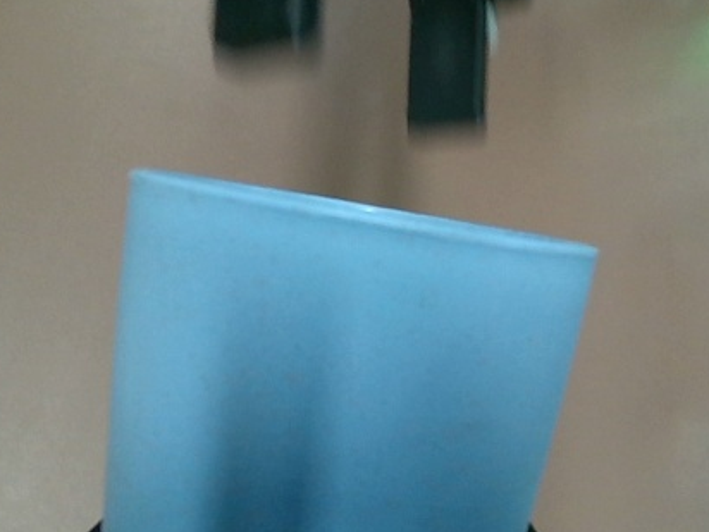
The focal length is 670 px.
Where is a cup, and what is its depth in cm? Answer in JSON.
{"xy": [343, 407], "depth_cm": 9.0}
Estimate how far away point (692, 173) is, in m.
0.720
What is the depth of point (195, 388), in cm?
9.1
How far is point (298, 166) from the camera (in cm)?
58.4
